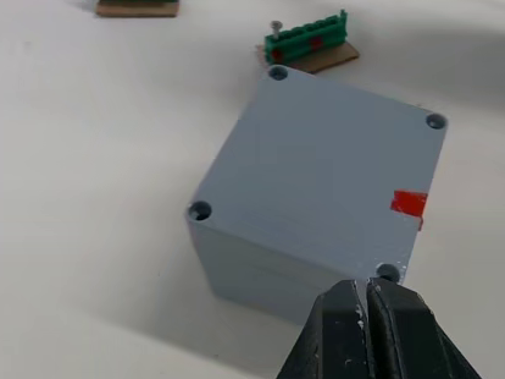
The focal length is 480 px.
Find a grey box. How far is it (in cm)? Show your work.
Position in the image: (289, 217)
Edge pixels: (210, 170), (416, 233)
Size in pixels = sqrt((416 - 210)**2 + (233 - 170)**2) = 215 px
True size ~ 6.9 cm
Depth = focal length * true size / size in pixels = 480 * 6.9 / 215 = 15.4 cm
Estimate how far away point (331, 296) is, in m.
0.08
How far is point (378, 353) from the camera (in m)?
0.08
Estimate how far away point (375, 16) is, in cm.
28.3
